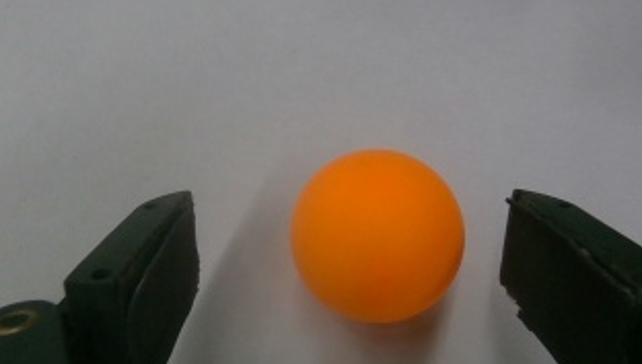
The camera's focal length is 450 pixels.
- camera-nearest of the point at (305,290) and the point at (564,75): The point at (305,290)
- camera-nearest of the point at (136,179) and the point at (95,75): The point at (136,179)
- camera-nearest of the point at (608,120) and the point at (81,196): The point at (81,196)
- depth to the point at (634,3): 20.9 cm
- distance from the point at (95,75) to the point at (136,179): 4.8 cm
- d(the point at (81,196), the point at (634,3)): 24.3 cm
- the point at (305,290) / the point at (564,75) distance: 13.6 cm
